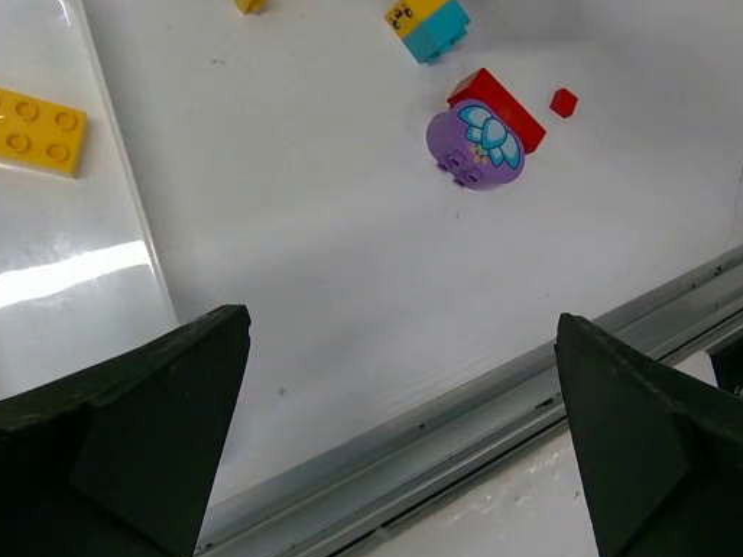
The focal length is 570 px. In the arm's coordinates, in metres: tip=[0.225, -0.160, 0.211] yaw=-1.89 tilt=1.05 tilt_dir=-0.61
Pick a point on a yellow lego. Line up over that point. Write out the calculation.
Yellow lego: pixel (6, 123)
Going straight down, the gripper lands at: (257, 317)
Offset right in the picture ≈ -0.122 m
Offset up in the picture ≈ 0.088 m
Picture right, in the arm's axes = (cos(yaw), sin(yaw)) = (cos(-1.89), sin(-1.89)) = (-0.314, -0.949)
Picture up, in the arm's axes = (-sin(yaw), cos(yaw)) = (0.949, -0.314)
Move = offset right * picture right + offset up * picture up = -0.122 * (-0.314, -0.949) + 0.088 * (0.949, -0.314) = (0.122, 0.088) m
Goal = tip + move = (0.225, -0.160) + (0.122, 0.088) = (0.347, -0.072) m
Distance to move = sqrt(0.122^2 + 0.088^2) = 0.150 m
Lined up to begin with (within 0.02 m)? 0.150 >= 0.02, so no
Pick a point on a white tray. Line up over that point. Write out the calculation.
White tray: pixel (64, 292)
Going straight down, the gripper lands at: (257, 317)
Offset right in the picture ≈ -0.096 m
Offset up in the picture ≈ 0.011 m
Picture right, in the arm's axes = (cos(yaw), sin(yaw)) = (cos(-1.89), sin(-1.89)) = (-0.314, -0.949)
Picture up, in the arm's axes = (-sin(yaw), cos(yaw)) = (0.949, -0.314)
Move = offset right * picture right + offset up * picture up = -0.096 * (-0.314, -0.949) + 0.011 * (0.949, -0.314) = (0.041, 0.088) m
Goal = tip + move = (0.225, -0.160) + (0.041, 0.088) = (0.266, -0.072) m
Distance to move = sqrt(0.041^2 + 0.088^2) = 0.097 m
Lined up to begin with (within 0.02 m)? 0.097 >= 0.02, so no
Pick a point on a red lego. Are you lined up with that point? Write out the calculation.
Red lego: pixel (482, 87)
Going straight down, the gripper lands at: (257, 317)
Offset right in the picture ≈ 0.131 m
Offset up in the picture ≈ 0.149 m
Picture right, in the arm's axes = (cos(yaw), sin(yaw)) = (cos(-1.89), sin(-1.89)) = (-0.314, -0.949)
Picture up, in the arm's axes = (-sin(yaw), cos(yaw)) = (0.949, -0.314)
Move = offset right * picture right + offset up * picture up = 0.131 * (-0.314, -0.949) + 0.149 * (0.949, -0.314) = (0.100, -0.171) m
Goal = tip + move = (0.225, -0.160) + (0.100, -0.171) = (0.325, -0.331) m
Distance to move = sqrt(0.100^2 + (-0.171)^2) = 0.198 m
Lined up (within 0.02 m)? 0.198 >= 0.02, so no
